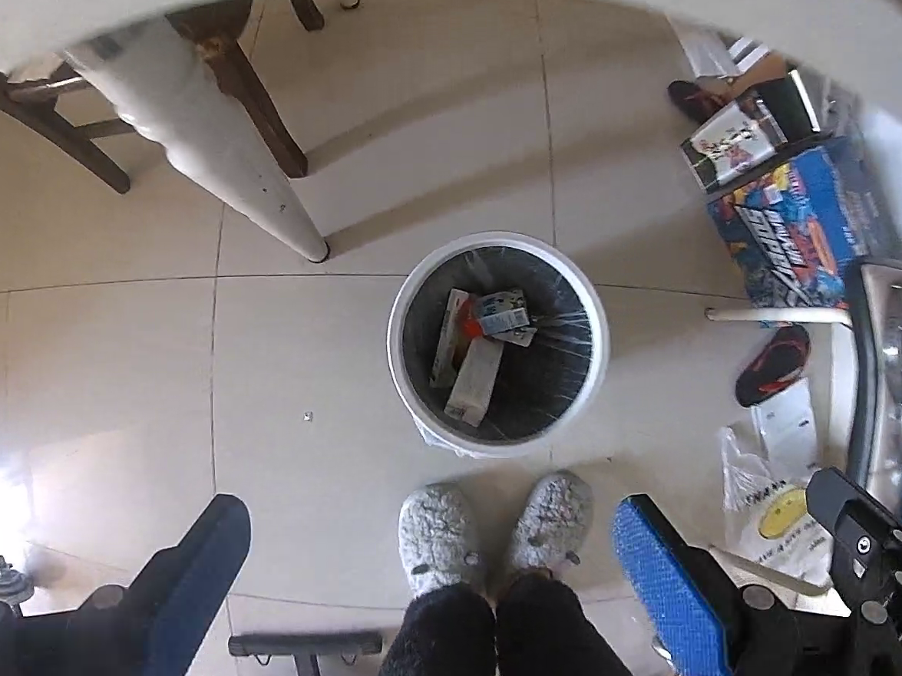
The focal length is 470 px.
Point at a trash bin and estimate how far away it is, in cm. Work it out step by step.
Location: (589, 373)
Opposite edges: (401, 398), (594, 288)
Span in pixels = √((594 − 401)² + (398 − 288)²) = 222 px
Physical span ≈ 25.6 cm
Distance = focal length × physical span / span in pixels = 470 × 25.6 / 222 = 54.2 cm
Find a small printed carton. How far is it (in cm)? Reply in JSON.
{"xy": [505, 311], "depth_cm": 63.8}
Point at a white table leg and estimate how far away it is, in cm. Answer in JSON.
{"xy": [241, 180], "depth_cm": 37.8}
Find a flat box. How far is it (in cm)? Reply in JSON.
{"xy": [451, 338], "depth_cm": 67.0}
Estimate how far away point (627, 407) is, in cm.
79.1
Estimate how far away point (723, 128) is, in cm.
64.6
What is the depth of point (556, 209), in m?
0.788
